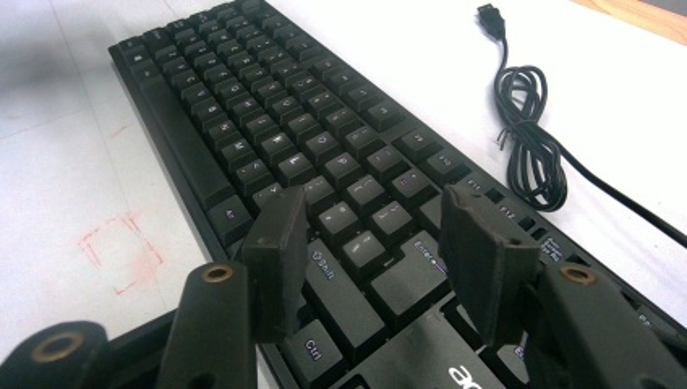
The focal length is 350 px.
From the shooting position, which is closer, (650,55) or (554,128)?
(554,128)

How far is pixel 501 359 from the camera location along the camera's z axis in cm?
11.9

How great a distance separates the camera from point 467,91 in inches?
9.50

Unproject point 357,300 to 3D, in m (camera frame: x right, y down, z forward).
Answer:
(0.005, 0.041, 0.134)

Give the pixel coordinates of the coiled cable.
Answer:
(527,146)

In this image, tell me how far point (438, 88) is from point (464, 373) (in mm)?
185

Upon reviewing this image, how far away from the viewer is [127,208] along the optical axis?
0.623ft

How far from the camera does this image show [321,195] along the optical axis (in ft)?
0.534

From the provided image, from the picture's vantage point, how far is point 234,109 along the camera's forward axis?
0.205 meters

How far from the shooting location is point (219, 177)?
0.175m

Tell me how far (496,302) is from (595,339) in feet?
0.072

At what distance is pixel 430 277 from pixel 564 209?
0.310 ft

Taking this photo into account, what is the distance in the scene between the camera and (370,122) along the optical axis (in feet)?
0.641

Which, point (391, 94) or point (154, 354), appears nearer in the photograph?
point (154, 354)

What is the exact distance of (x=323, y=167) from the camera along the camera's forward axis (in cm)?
17.5

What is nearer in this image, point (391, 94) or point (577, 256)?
point (577, 256)

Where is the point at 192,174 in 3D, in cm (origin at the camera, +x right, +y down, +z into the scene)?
(-7.7, -1.0, 17.9)

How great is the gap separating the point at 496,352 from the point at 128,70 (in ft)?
0.902
